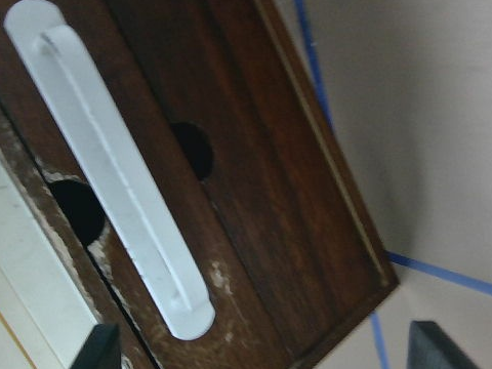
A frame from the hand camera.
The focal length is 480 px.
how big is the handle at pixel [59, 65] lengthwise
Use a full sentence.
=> Measured along its longest side, the handle at pixel [59, 65] is about 8.2 inches.
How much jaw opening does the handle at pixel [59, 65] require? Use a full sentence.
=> The handle at pixel [59, 65] has a width of 1.2 inches.
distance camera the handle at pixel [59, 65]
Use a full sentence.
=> In this image, the depth of the handle at pixel [59, 65] is roughly 9.1 inches.
